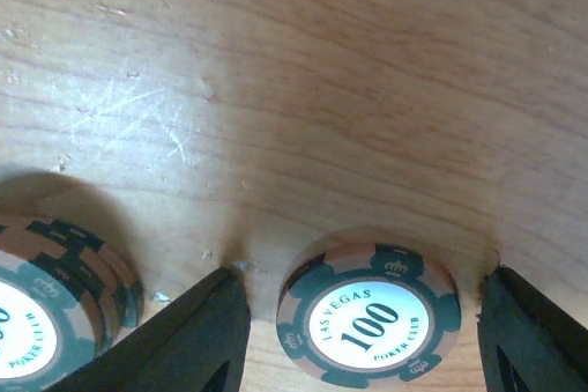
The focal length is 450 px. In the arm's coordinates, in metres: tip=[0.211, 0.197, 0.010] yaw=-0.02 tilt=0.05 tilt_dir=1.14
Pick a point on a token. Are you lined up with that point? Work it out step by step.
Token: pixel (369, 313)
Spot straight below the gripper: (362, 291)
Gap right in the picture ≈ 0.001 m
Gap up in the picture ≈ -0.002 m
Picture right, in the arm's axes = (cos(yaw), sin(yaw)) = (cos(-0.02), sin(-0.02)) = (1.000, -0.020)
Picture up, in the arm's axes = (-sin(yaw), cos(yaw)) = (0.020, 1.000)
Move = gap right * picture right + gap up * picture up = 0.001 * (1.000, -0.020) + (-0.002) * (0.020, 1.000) = (0.001, -0.002) m
New position = tip + move = (0.211, 0.197) + (0.001, -0.002) = (0.212, 0.195) m
Distance to move = sqrt(0.001^2 + (-0.002)^2) = 0.002 m
Lined up (within 0.02 m)? 0.002 < 0.02, so yes
